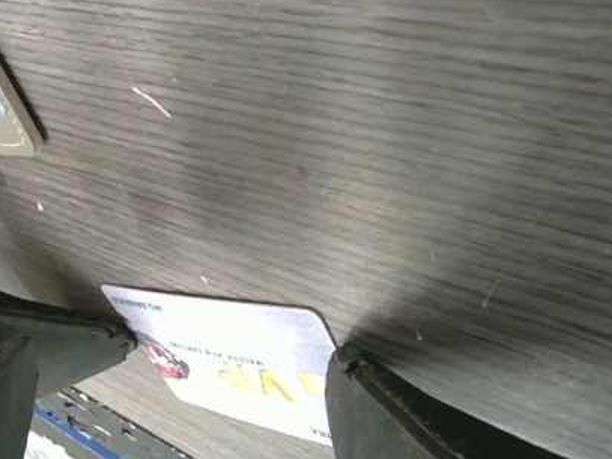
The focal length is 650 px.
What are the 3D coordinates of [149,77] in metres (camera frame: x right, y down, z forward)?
(-0.030, -0.029, 0.123)

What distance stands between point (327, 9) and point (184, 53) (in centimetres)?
3.1

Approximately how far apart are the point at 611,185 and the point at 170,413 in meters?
0.188

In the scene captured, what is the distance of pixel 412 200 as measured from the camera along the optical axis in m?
0.110

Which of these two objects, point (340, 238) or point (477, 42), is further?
point (340, 238)

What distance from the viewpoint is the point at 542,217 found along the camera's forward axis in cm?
10.0

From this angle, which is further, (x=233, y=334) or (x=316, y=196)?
(x=233, y=334)

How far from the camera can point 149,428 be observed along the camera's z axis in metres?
0.267

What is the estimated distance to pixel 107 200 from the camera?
0.528ft

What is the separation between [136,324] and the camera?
0.202 m

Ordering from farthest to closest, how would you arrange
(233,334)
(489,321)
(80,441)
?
(80,441)
(233,334)
(489,321)

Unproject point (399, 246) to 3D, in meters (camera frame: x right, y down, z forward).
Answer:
(0.016, 0.003, 0.118)

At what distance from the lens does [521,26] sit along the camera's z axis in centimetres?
8.4

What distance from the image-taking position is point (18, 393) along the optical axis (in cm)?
12.7

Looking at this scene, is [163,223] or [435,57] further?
[163,223]

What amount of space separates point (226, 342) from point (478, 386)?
0.071 meters

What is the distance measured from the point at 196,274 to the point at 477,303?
72mm

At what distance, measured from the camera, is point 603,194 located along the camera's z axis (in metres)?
0.093

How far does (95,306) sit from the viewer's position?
0.689 feet

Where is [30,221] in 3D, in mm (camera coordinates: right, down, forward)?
(-87, -3, 195)

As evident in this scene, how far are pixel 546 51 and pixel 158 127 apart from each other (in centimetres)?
7.5

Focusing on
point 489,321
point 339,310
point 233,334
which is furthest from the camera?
point 233,334

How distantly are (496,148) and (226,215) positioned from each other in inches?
2.41
